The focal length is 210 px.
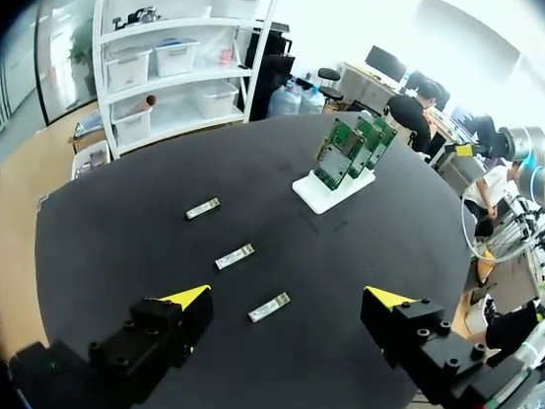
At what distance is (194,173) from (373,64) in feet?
10.200

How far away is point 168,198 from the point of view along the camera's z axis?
0.317m

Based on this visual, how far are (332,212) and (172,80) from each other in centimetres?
129.6

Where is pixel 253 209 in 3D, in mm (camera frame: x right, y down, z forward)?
(-31, 8, 341)

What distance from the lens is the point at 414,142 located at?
1384 mm

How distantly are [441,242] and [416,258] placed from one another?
0.454 feet

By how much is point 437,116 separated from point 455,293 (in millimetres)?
2547

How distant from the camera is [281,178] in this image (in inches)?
15.76

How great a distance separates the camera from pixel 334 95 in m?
2.044

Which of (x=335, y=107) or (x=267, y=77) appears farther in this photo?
(x=335, y=107)

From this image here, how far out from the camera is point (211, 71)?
3.969 feet

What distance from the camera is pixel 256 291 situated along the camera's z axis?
25.7cm

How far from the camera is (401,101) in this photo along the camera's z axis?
1.310 meters

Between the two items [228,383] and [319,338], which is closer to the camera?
[228,383]

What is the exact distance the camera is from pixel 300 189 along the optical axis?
1.270ft

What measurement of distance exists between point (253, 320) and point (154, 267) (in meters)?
0.151

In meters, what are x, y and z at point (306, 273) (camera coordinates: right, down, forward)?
(0.048, 0.100, 0.287)

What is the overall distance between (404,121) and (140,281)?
1.832 metres

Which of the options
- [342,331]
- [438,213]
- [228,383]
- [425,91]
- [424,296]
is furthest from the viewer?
[425,91]

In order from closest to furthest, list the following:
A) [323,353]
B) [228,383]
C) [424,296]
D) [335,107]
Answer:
[228,383] < [323,353] < [424,296] < [335,107]

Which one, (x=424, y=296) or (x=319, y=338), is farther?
(x=424, y=296)

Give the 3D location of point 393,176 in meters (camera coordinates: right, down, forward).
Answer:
(0.343, -0.082, 0.515)

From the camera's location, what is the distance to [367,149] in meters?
0.349
